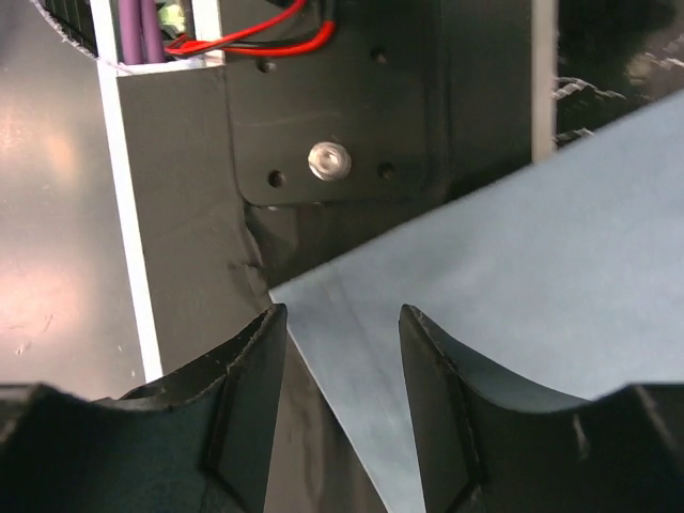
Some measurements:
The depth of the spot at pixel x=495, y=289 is 0.17 m.
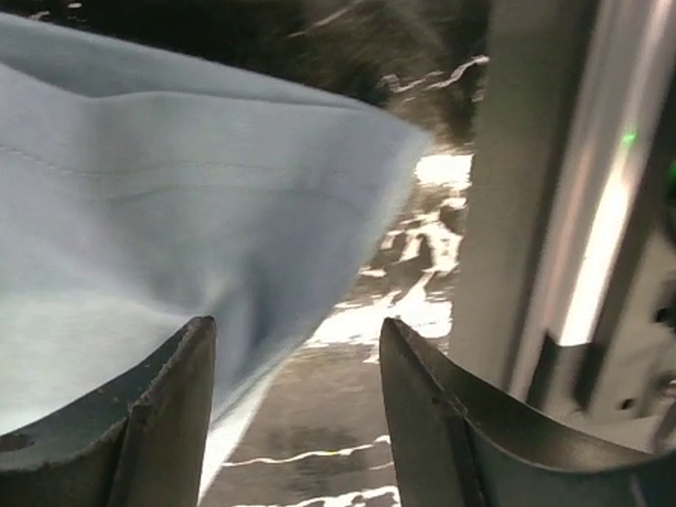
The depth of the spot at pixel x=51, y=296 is 0.15 m.
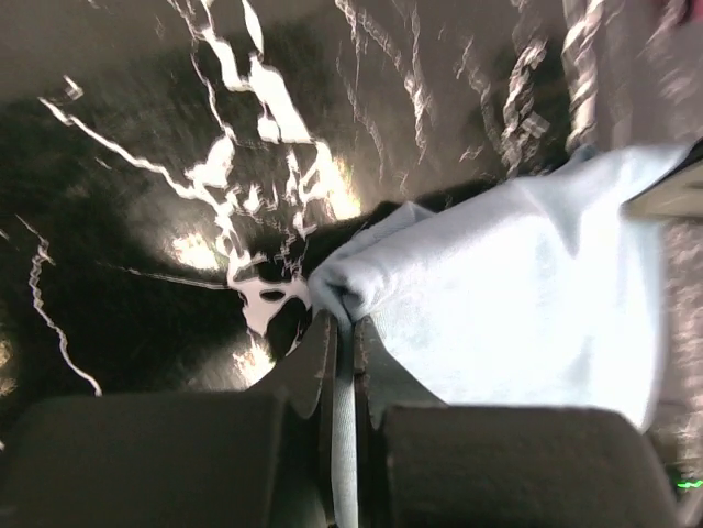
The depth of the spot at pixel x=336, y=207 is 0.17 m.
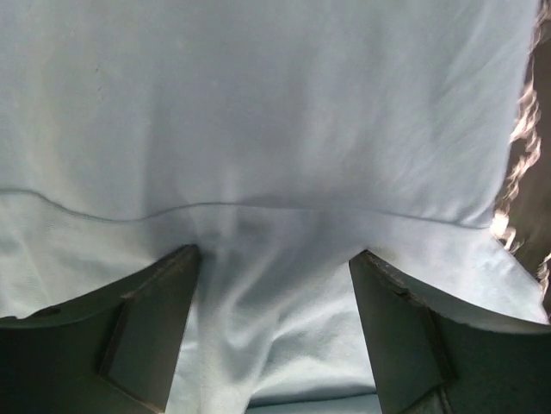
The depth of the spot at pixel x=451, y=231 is 0.15 m.
